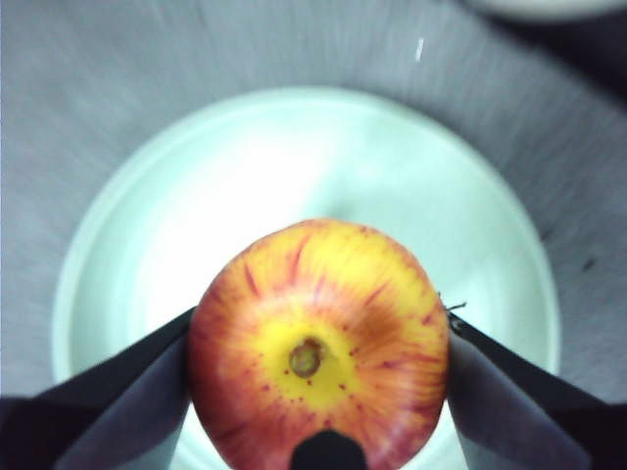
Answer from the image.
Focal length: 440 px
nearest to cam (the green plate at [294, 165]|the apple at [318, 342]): The apple
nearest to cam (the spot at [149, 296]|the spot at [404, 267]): The spot at [404, 267]
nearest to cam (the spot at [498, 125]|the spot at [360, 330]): The spot at [360, 330]
